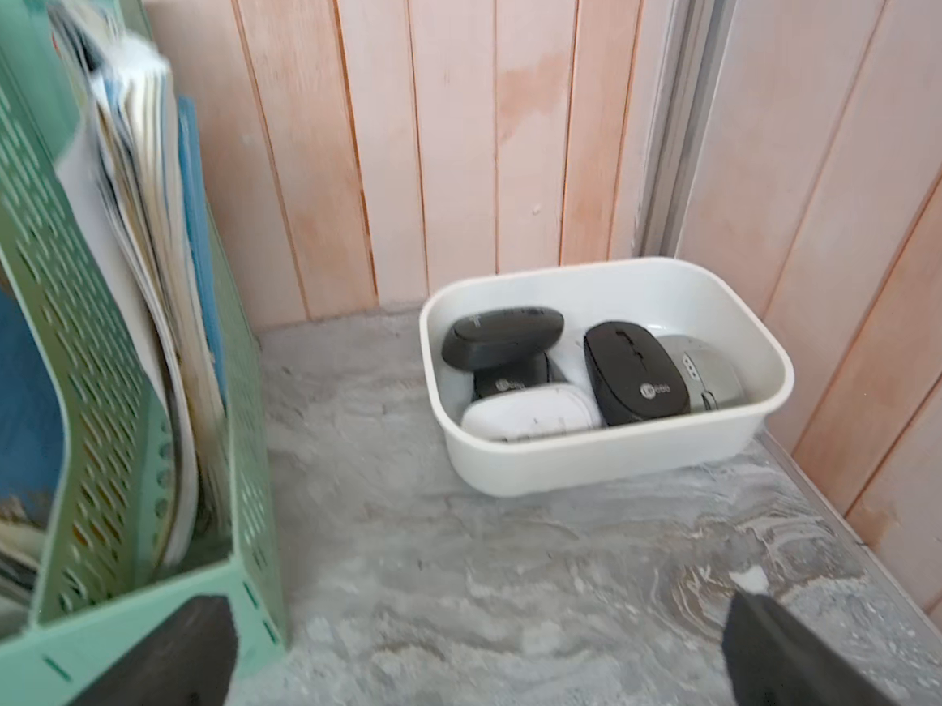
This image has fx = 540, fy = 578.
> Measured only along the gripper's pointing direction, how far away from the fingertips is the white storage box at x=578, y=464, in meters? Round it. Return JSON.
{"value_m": 0.21}
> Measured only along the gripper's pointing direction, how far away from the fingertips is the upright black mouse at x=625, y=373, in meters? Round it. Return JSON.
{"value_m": 0.26}
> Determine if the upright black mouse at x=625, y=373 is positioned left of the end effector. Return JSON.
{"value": false}
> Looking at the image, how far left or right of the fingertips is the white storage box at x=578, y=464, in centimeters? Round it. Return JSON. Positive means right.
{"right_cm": 5}
